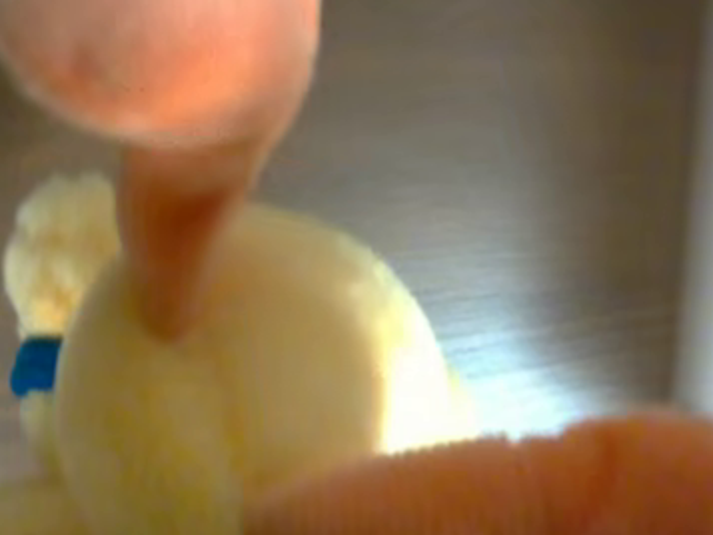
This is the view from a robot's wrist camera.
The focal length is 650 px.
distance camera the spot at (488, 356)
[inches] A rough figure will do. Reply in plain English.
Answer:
The depth is 9 in.
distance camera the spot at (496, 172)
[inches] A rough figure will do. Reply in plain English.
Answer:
The depth is 8 in.
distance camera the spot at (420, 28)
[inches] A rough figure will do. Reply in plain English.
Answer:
The depth is 7 in.
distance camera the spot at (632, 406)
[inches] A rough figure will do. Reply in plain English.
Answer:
The depth is 10 in.
